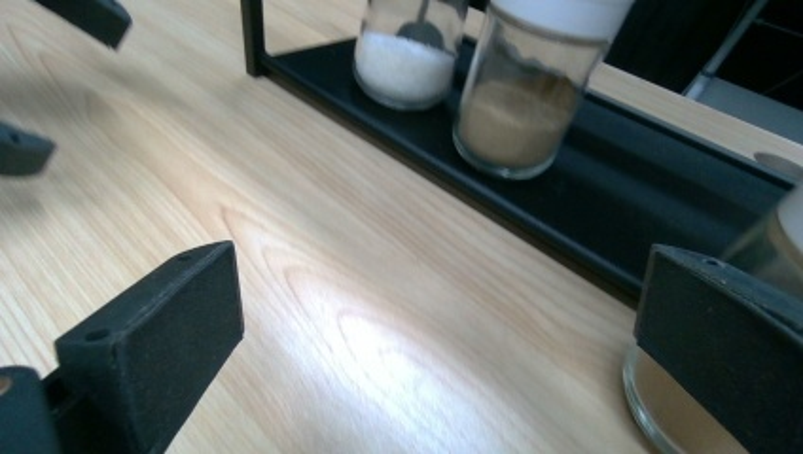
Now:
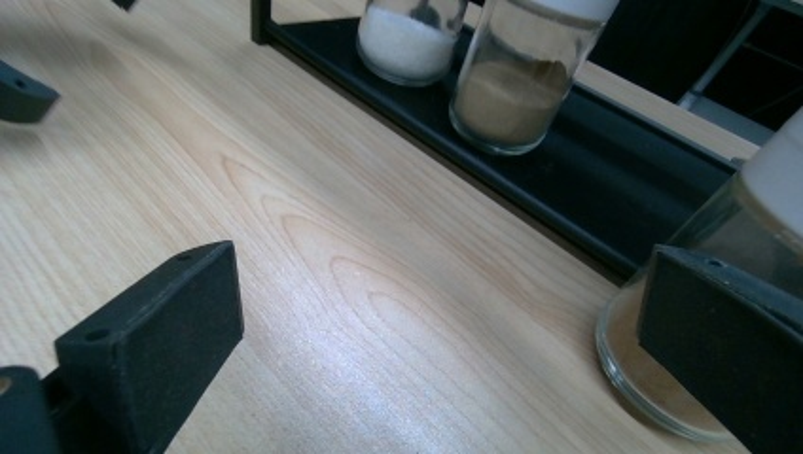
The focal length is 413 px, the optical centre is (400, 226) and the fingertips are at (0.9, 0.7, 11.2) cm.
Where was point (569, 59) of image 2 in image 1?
[576, 75]
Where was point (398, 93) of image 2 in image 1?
[399, 120]
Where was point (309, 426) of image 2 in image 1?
out of view
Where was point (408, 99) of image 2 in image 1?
[409, 125]
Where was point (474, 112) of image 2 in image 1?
[478, 138]
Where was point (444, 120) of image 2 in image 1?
[448, 145]
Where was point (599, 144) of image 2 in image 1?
[612, 155]
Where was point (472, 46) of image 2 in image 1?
[473, 68]
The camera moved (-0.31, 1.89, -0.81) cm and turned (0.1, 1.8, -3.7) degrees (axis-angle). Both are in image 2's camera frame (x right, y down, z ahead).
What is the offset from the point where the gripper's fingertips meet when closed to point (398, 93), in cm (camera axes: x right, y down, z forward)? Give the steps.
In image 1: (399, 120)
Lens distortion: small
With the camera's turn undone = (399, 120) rotated by (-0.1, -1.8, 3.7) degrees = (393, 120)
Disparity in y = 120 − 93 = 27 px
Pixels from centre = 120 − 226 = -106 px
Depth = (focal length × move down − pixels from centre × move ahead) ÷ disparity = (413 × 1.89 − (-106) × (-0.81)) ÷ 27 = (780.57 − 85.86) ÷ 27 = 694.71 ÷ 27 = 25.7 cm
Right of the camera = (x − centre x) × depth ÷ focal length = (398 − 400) × 25.7 ÷ 413 = -0.1 cm
Down from the camera = (y − centre y) × depth ÷ focal length = (93 − 226) × 25.7 ÷ 413 = -8.3 cm
From the fingertips = (right, down, depth) − fingertips = (-0.1, -8.3, 25.7) − (0.9, 0.7, 11.2) = (-1.0, -9.0, 14.5) cm
Between the fingers? no
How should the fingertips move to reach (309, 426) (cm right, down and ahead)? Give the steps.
In image 1: out of view, so can't triangulate
Estimated depth ≈ 11.7 cm
Right of the camera = (x − centre x) × depth ÷ focal length = (309 − 400) × 11.7 ÷ 413 = -2.6 cm
Down from the camera = (y − centre y) × depth ÷ focal length = (426 − 226) × 11.7 ÷ 413 = 5.7 cm
From the fingertips = (right, down, depth) − fingertips = (-2.6, 5.7, 11.7) − (0.9, 0.7, 11.2) = (-3.5, 5.0, 0.5) cm
Between the fingers? no
